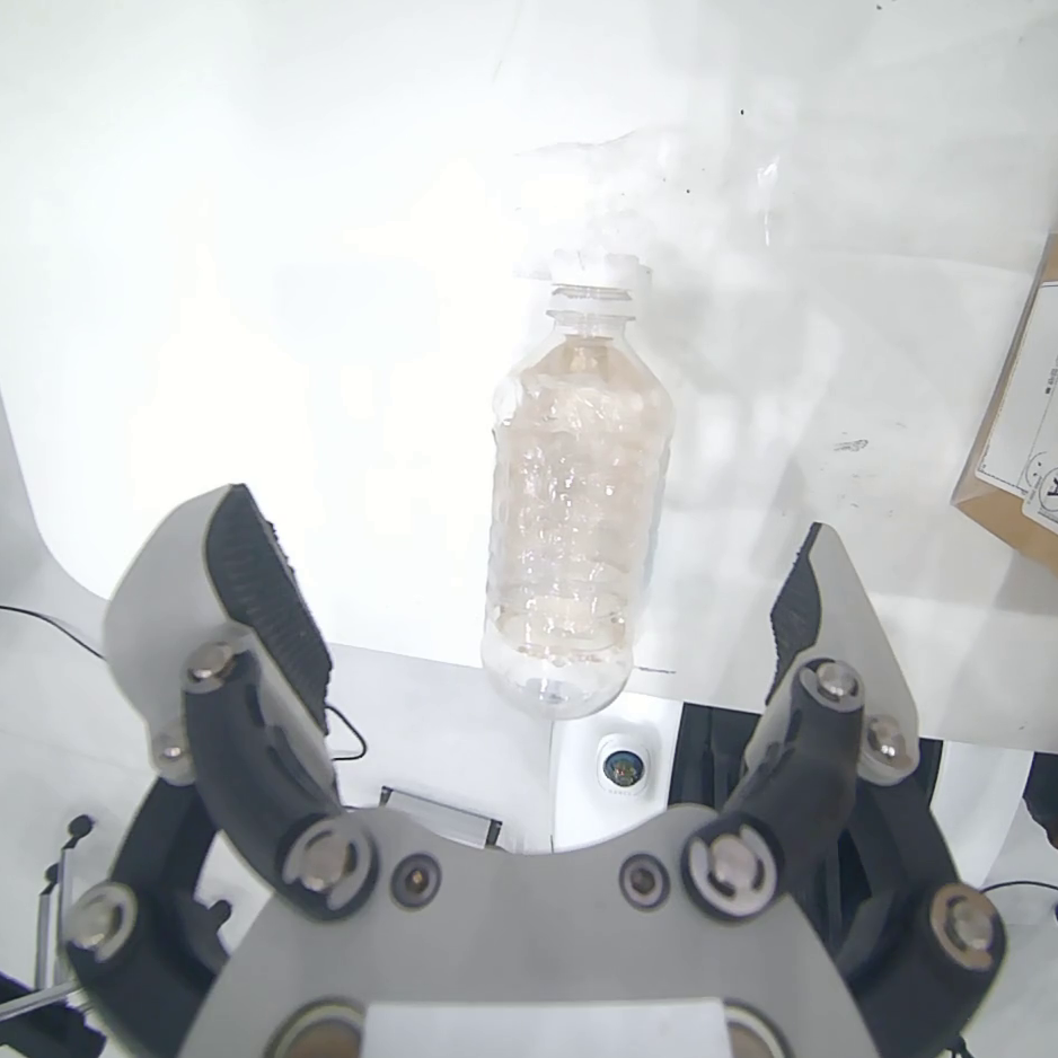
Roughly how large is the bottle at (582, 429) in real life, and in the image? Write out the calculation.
Real size ≈ 17.4 cm
Opposite edges: (568, 717), (591, 260)
Size in pixels = √((591 - 568)² + (717 - 260)²) = 458 px
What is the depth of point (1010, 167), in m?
0.180
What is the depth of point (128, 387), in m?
0.267
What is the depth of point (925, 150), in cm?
18.3
